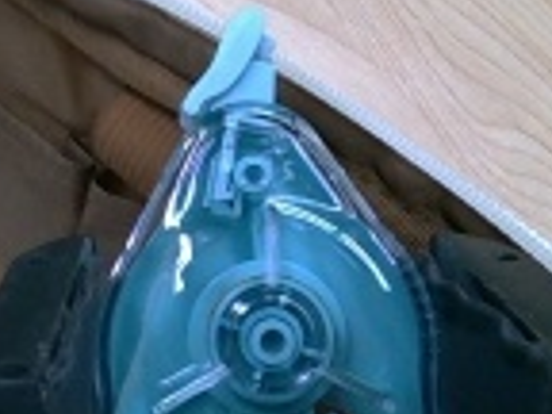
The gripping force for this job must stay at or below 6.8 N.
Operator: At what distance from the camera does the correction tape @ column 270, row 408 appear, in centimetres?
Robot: 7.8
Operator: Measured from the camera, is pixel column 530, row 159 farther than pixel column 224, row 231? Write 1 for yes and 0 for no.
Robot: 1
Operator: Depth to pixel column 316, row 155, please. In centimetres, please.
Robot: 8.7
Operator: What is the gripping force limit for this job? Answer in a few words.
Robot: 6.8 N
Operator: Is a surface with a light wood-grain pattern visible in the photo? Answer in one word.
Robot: Yes
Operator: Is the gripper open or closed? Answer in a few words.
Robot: Open, with its fingers apart
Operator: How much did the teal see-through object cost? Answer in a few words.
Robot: Can't tell from the photo
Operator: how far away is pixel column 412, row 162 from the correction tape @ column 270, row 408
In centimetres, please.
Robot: 3.6
